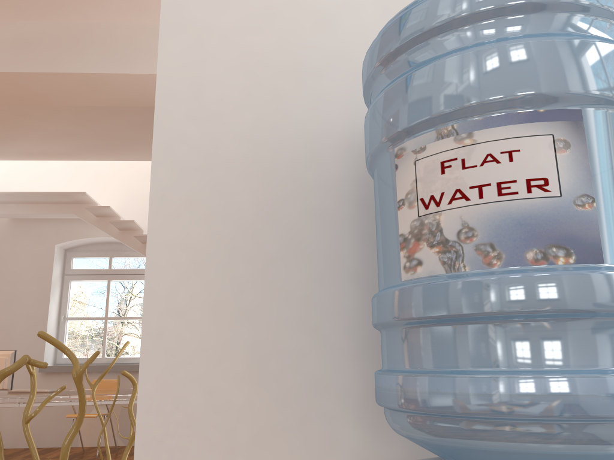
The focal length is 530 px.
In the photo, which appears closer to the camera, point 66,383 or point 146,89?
point 146,89

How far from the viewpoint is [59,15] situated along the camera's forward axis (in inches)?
145

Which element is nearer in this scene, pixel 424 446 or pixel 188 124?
pixel 424 446

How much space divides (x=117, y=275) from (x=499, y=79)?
765 cm

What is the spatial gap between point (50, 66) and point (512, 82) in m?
3.82

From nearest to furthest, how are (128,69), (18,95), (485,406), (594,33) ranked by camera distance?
(485,406) → (594,33) → (128,69) → (18,95)

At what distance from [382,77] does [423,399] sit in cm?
41

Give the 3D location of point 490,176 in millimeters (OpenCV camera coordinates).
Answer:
(194, -56, 563)

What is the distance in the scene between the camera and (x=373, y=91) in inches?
29.2

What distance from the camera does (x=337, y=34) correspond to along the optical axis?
1.06m

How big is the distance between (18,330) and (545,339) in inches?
306

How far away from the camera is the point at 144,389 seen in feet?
2.90

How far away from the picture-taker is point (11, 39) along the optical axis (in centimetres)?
371

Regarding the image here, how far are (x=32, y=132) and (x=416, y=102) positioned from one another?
19.2 feet

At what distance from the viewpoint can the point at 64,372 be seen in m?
6.87

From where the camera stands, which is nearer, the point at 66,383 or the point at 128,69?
the point at 128,69

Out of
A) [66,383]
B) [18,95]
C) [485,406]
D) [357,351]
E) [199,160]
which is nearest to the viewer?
[485,406]

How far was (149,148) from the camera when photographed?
19.7 feet

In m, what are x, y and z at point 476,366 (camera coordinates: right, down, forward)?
(0.17, 0.14, 0.53)

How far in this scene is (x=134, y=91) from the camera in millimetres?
3935

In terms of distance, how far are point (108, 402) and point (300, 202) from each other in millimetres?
4697

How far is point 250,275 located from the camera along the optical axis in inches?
36.9

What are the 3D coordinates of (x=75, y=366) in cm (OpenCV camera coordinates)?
(-48, 28, 110)
